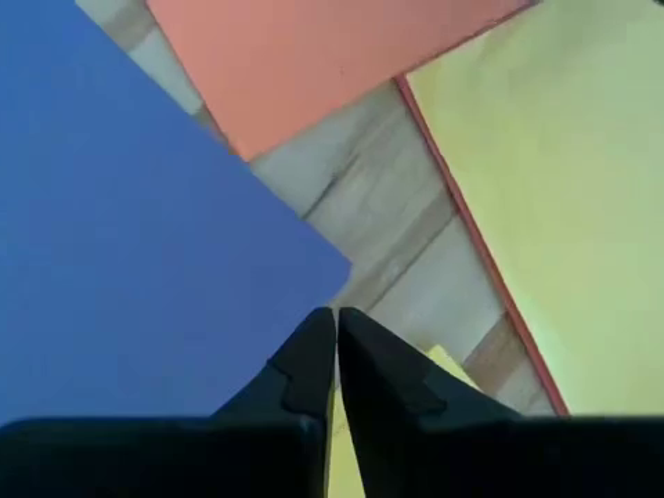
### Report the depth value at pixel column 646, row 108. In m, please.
about 0.319 m

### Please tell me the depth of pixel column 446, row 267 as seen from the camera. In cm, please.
about 28.1 cm

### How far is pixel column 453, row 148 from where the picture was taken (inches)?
about 10.9 in

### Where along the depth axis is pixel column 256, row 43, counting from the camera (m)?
about 0.238 m

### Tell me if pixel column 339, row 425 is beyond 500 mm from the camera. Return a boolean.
false

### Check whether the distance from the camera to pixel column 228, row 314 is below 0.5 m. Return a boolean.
true

